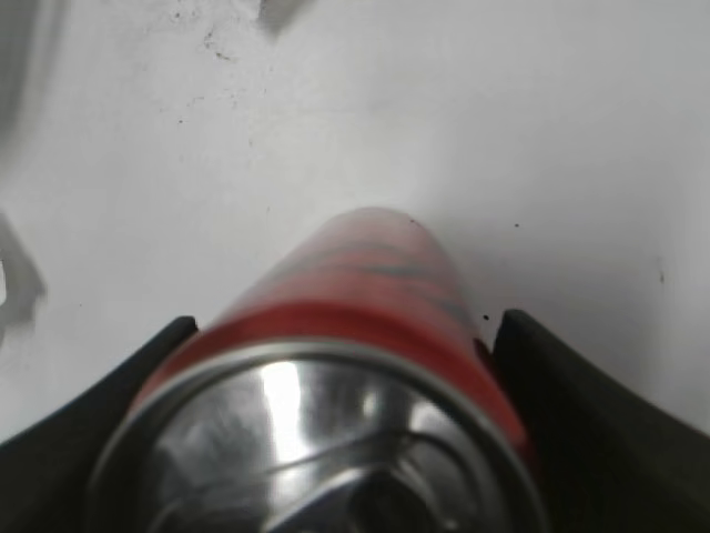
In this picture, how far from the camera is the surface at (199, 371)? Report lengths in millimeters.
71

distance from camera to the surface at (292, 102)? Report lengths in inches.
7.8

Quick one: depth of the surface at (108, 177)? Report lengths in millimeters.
207

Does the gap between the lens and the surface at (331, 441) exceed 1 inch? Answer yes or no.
yes

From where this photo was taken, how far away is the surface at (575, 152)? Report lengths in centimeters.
19.2

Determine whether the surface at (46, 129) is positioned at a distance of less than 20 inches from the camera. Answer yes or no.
yes

